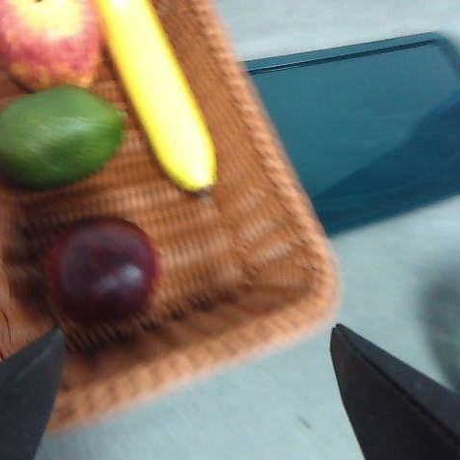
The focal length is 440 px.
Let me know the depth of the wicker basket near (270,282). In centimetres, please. Around 28.0 centimetres
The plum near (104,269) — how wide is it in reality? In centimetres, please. Around 5.9 centimetres
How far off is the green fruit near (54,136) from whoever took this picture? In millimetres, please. Around 251 millimetres
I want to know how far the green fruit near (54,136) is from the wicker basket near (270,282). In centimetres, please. Around 15.7 centimetres
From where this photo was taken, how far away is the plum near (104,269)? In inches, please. Around 9.0 inches
